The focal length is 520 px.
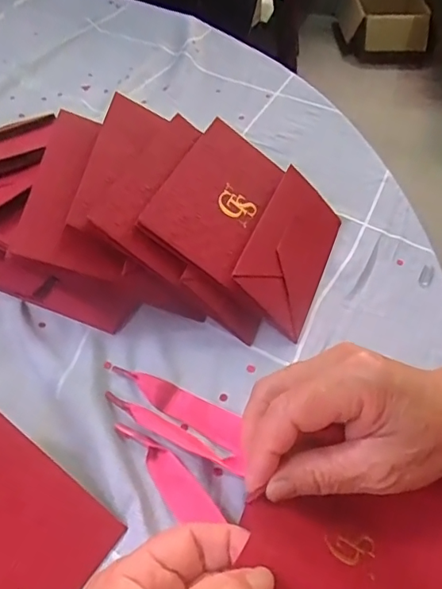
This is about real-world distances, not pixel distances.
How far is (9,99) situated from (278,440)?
0.539 m

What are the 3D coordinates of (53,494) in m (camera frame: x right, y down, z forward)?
(-0.088, 0.105, 0.276)

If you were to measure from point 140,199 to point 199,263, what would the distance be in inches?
2.50

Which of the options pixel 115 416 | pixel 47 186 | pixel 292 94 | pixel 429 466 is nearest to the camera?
pixel 429 466

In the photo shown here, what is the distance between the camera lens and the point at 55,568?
26.3 centimetres

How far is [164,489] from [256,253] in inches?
6.70

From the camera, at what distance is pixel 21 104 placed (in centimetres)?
59.6

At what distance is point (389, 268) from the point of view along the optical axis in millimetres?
417

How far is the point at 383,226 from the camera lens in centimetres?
44.8

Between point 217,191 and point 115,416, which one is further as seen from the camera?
point 217,191

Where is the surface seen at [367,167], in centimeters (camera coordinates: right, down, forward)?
(15.4, -13.2, 53.1)

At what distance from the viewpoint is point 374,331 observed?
0.375 metres

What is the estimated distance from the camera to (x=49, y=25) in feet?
2.421

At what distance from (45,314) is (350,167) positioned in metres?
0.343

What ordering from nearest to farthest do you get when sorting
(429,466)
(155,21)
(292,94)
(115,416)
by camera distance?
(429,466) < (115,416) < (292,94) < (155,21)

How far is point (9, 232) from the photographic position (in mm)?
367

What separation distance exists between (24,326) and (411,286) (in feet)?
0.963

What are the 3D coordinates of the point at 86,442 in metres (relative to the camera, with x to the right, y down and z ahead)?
(-0.079, 0.087, 0.309)

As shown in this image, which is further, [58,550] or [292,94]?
[292,94]

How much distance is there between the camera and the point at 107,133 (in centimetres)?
38.7

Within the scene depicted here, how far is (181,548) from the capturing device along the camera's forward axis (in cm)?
22.5

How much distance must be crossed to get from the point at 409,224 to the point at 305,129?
7.37 inches

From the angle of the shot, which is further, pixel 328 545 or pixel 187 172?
pixel 187 172
